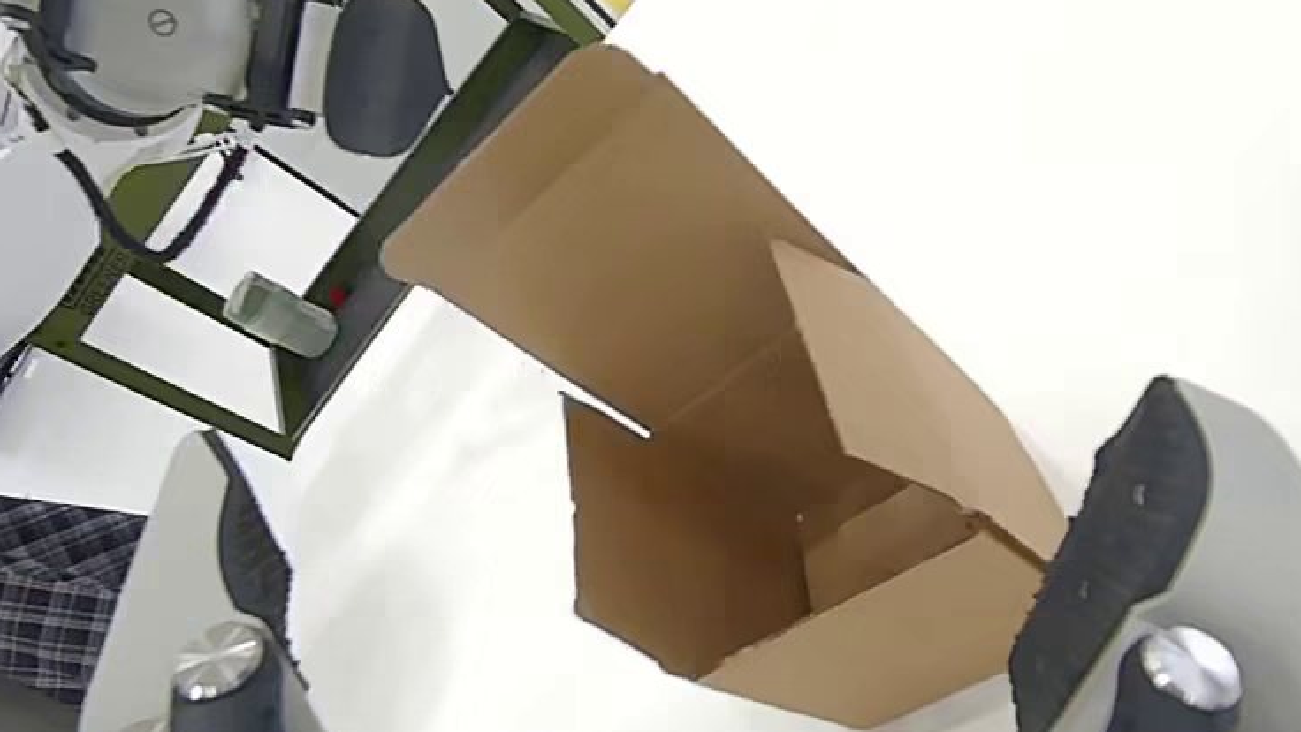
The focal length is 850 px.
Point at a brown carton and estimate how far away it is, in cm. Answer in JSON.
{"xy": [822, 526], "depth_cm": 29.0}
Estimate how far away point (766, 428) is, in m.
0.257
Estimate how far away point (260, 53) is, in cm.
30.2
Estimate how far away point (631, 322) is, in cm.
22.1
